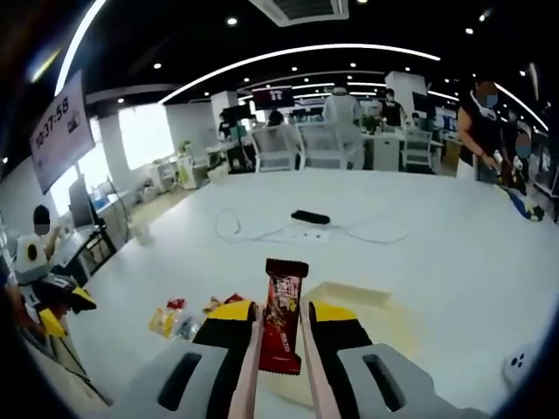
distance from camera to the cream container at (x=367, y=310), in cm?
Answer:
About 24.8 cm from the camera.
At what distance from the camera does the spot at pixel (x=201, y=112) appear, in cm?
Answer:
497.0 cm, roughly.
what depth is the spot at pixel (x=196, y=94) at
Answer in cm.
Answer:
About 444.7 cm.
What's the distance to the red snack bar at (x=283, y=305) from the camera position, in cm?
Answer:
12.5 cm from the camera.
When you look at this picture and think about how far things are from the camera, which would you say is nearer, the spot at pixel (x=317, y=286) or the spot at pixel (x=258, y=231)?
Answer:
The spot at pixel (x=317, y=286), I think.
What's the z-distance of the spot at pixel (x=262, y=245) from the camera, in cm?
Answer:
I'd estimate 45.5 cm.
